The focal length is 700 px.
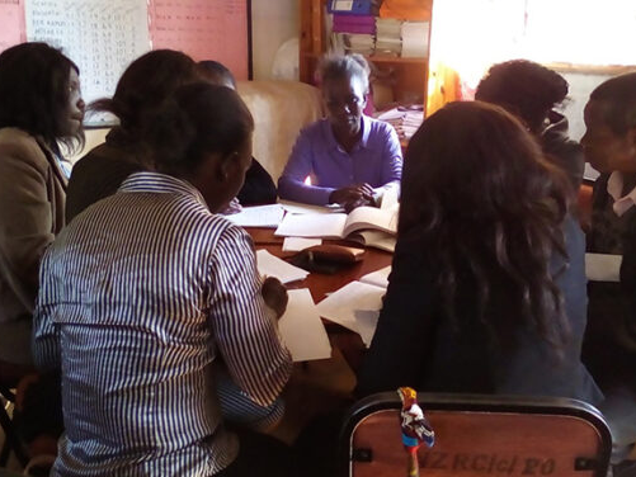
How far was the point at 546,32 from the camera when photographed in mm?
2985

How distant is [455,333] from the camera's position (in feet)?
3.47

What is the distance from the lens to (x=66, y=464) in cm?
114

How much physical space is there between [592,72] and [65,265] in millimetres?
2434

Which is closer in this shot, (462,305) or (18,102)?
(462,305)

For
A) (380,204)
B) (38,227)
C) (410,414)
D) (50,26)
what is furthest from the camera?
(50,26)

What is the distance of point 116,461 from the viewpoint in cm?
110

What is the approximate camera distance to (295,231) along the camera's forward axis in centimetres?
205

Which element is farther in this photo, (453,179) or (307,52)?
(307,52)

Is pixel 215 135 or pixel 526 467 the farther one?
pixel 215 135

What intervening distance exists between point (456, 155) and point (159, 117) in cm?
48

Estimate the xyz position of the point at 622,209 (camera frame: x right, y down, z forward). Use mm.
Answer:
(714, -67, 1625)

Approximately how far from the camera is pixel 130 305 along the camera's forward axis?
1050 mm

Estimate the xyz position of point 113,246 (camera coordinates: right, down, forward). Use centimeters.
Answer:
(-30, 1, 106)

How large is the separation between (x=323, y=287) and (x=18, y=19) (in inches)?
77.7

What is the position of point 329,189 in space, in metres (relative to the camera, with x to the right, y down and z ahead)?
(0.04, -0.17, 2.45)

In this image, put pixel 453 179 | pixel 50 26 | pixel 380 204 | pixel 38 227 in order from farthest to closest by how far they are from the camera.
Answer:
pixel 50 26
pixel 380 204
pixel 38 227
pixel 453 179

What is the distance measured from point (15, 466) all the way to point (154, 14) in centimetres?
210

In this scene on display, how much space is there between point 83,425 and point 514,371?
681 mm

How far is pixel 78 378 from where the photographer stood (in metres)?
1.11

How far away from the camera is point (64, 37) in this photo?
9.91 feet

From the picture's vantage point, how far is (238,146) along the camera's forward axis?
117 centimetres

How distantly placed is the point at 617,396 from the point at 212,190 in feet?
3.16
